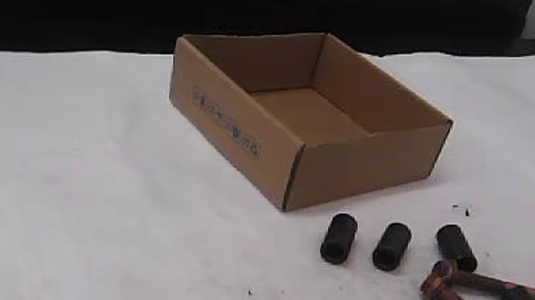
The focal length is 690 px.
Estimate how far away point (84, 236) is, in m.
0.38
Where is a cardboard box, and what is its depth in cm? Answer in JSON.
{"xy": [312, 122], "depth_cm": 55.1}
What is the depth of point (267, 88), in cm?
57.9
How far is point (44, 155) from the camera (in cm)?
42.5
